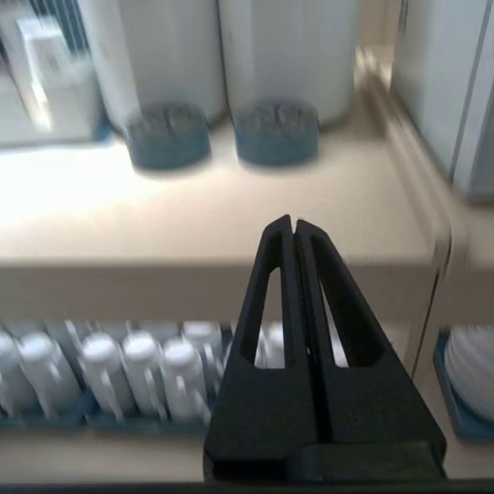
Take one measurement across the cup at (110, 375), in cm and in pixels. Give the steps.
Actual size ≈ 7.3 cm
Edge pixels: (86, 383), (124, 372)
Size in pixels = √((124 - 86)² + (383 - 372)²) = 40 px
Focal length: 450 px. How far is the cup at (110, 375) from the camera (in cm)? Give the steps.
Depth = focal length × actual size / size in pixels = 450 × 7.3 / 40 = 82.1 cm
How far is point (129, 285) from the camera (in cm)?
48.3
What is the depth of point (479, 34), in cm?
44.4
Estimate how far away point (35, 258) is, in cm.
47.5
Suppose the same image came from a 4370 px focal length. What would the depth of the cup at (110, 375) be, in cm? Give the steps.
Depth = focal length × actual size / size in pixels = 4370 × 7.3 / 40 = 797.5 cm
